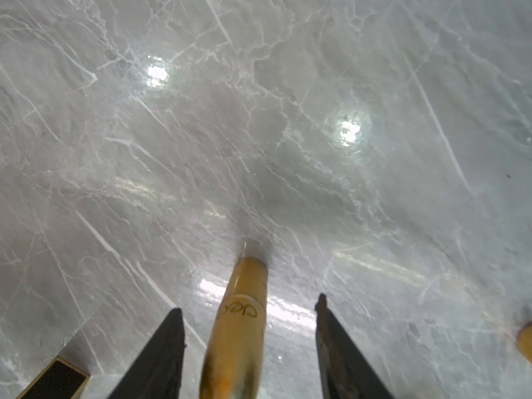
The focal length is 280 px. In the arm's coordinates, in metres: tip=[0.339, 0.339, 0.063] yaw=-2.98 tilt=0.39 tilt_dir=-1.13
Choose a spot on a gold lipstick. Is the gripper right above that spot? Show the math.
Gold lipstick: pixel (240, 331)
Spot straight below the gripper: (252, 324)
Error right in the image: about -0.003 m
Error up in the image: about -0.001 m
Image right, in the arm's axes = (cos(yaw), sin(yaw)) = (cos(-2.98), sin(-2.98)) = (-0.987, -0.161)
Image up, in the arm's axes = (-sin(yaw), cos(yaw)) = (0.161, -0.987)
Move = error right * image right + error up * image up = -0.003 * (-0.987, -0.161) + (-0.001) * (0.161, -0.987) = (0.003, 0.001) m
Target = tip + move = (0.339, 0.339) + (0.003, 0.001) = (0.342, 0.340) m
Distance to move = sqrt(0.003^2 + 0.001^2) = 0.003 m
Lined up (within 0.02 m)? 0.003 < 0.02, so yes
